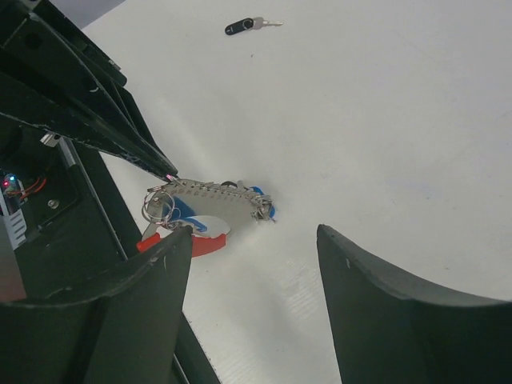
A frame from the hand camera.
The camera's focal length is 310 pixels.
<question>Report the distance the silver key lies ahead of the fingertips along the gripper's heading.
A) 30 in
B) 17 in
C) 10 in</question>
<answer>B</answer>
